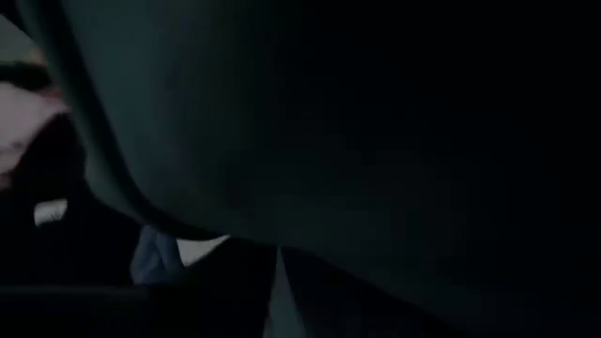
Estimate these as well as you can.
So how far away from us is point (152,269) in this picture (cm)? 19.4
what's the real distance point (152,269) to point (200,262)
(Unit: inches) 6.1
